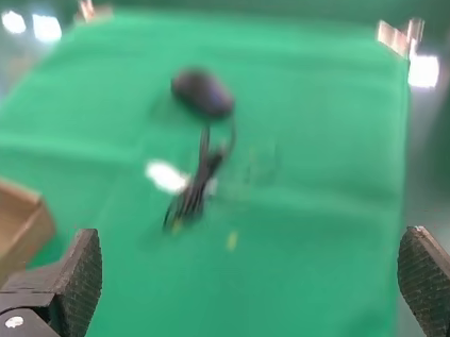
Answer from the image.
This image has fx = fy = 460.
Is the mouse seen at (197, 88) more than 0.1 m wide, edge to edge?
no
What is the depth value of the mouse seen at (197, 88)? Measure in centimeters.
The mouse seen at (197, 88) sits about 64.0 cm away.
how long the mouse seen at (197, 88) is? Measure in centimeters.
About 9.5 cm, I think.
